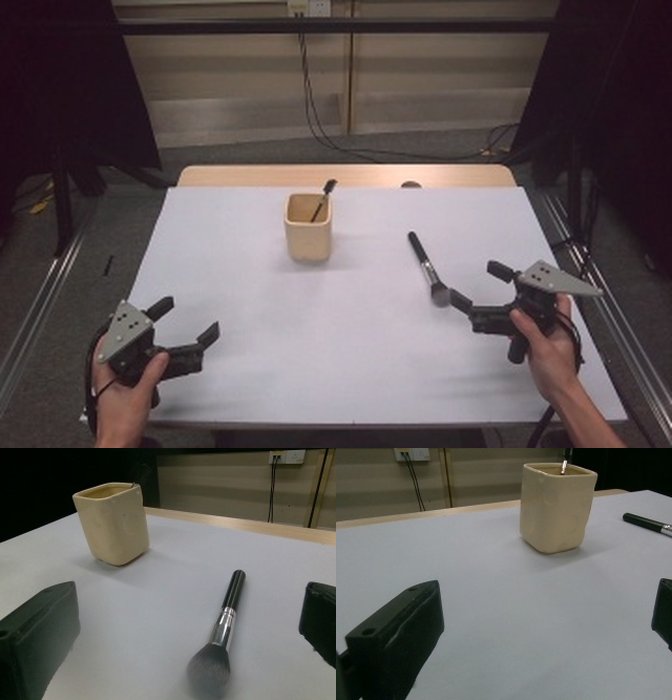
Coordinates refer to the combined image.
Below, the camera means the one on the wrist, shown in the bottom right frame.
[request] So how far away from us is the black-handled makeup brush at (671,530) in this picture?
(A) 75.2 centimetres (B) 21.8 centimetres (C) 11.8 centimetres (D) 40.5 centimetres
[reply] D
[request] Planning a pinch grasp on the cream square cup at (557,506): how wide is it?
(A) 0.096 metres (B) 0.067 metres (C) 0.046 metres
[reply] A
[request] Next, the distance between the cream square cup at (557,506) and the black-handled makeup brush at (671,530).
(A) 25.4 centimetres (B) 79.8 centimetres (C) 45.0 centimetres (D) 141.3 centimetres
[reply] A
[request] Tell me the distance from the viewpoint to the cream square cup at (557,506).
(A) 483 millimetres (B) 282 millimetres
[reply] B
